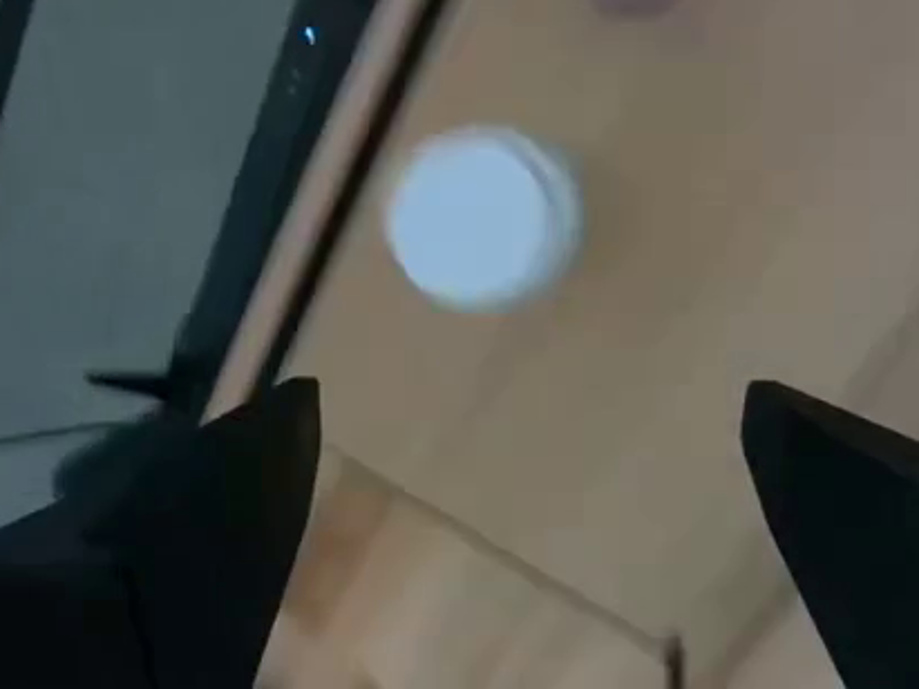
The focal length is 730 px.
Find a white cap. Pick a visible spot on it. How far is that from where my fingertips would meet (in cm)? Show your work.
Where the fingertips would meet: at (548, 420), depth: about 11.0 cm
White cap: at (484, 211), depth: about 18.4 cm
Forward = object depth - fingertip depth = 18.4 - 11.0 = 7.4 cm
Right of the fingertips: about -0.9 cm
Down from the fingertips: about -4.0 cm
Distance = sqrt(forward^2 + right^2 + down^2) = sqrt(7.4^2 + (-0.9)^2 + (-4.0)^2) = 8.5 cm
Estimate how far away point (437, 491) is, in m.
0.30
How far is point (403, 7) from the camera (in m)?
0.28
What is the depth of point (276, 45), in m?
1.20
